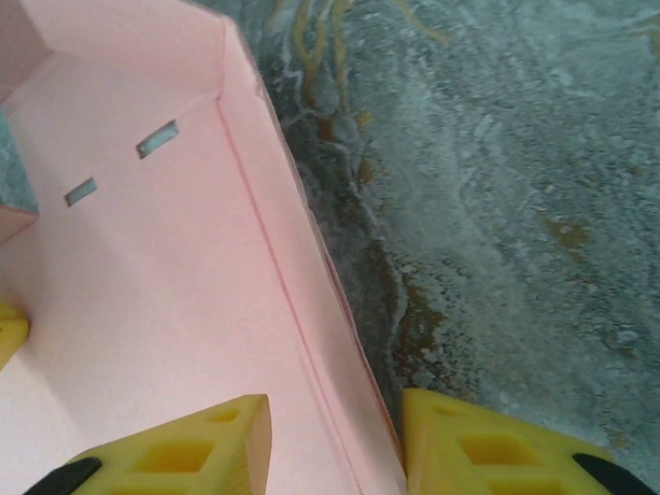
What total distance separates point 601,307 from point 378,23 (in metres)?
0.081

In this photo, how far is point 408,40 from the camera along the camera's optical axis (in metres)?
0.097

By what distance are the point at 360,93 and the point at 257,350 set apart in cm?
7.9

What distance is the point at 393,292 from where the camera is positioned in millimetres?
108

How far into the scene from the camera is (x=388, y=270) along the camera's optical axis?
0.108 meters

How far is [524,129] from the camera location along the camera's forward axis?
8.9cm

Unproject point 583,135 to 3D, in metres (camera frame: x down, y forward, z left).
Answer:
(-0.023, 0.085, -0.051)

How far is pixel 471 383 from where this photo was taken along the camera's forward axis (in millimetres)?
103

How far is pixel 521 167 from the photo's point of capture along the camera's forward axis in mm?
91

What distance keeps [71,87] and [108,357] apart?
10.1 centimetres

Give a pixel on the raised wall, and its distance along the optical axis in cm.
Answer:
(276, 209), 11.4 cm

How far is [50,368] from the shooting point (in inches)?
7.18

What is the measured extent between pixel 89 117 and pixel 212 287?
7.5 centimetres

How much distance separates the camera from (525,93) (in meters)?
0.088

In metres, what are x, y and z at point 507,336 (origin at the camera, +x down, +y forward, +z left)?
(0.021, 0.098, -0.042)

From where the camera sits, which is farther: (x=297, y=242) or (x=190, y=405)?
(x=190, y=405)

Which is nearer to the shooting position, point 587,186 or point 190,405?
point 587,186
